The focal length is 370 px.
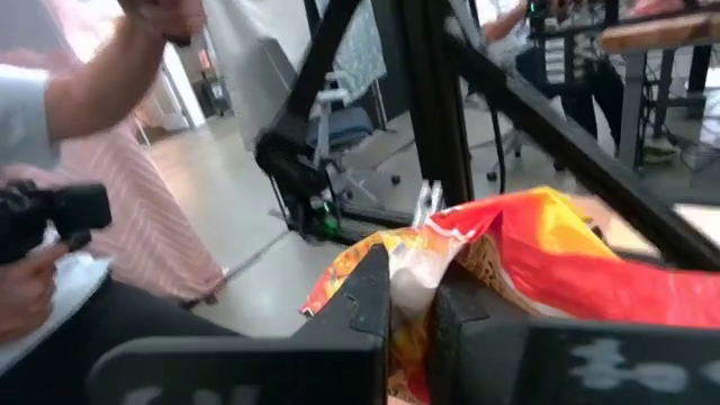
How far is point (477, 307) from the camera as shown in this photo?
6.7 cm

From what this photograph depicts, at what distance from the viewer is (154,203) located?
1703mm

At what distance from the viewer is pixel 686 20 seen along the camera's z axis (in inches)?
41.40

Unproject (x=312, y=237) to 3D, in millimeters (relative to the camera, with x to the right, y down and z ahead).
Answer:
(-65, 50, 528)

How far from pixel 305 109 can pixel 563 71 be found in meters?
1.281

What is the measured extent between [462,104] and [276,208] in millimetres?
2524

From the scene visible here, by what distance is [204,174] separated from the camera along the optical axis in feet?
13.019

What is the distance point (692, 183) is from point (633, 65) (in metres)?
0.517

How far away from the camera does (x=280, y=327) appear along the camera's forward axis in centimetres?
157.1

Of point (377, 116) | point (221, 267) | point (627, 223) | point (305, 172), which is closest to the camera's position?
point (627, 223)

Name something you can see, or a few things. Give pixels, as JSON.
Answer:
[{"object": "orange noodle packet", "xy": [540, 264]}]

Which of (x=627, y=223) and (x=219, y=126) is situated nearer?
(x=627, y=223)

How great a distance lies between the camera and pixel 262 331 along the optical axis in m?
1.579

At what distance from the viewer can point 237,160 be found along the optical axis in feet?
13.506

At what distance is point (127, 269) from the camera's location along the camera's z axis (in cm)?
168.0

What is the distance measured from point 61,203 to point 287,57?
234.9 cm

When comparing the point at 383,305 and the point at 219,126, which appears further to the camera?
the point at 219,126

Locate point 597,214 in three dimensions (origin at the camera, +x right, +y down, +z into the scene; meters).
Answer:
(0.264, 0.012, 0.399)
